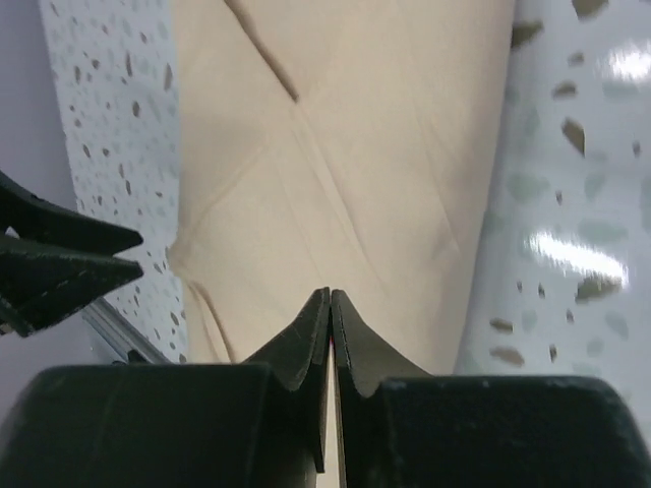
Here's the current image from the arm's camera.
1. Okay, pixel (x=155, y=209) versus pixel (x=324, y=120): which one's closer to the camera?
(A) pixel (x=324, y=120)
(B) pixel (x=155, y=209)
A
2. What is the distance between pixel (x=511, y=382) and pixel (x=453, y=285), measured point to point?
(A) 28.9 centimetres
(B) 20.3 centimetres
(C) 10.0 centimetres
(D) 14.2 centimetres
B
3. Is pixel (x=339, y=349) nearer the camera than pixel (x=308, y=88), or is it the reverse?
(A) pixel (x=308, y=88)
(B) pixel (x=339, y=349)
B
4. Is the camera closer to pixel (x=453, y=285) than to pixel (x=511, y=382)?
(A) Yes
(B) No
B
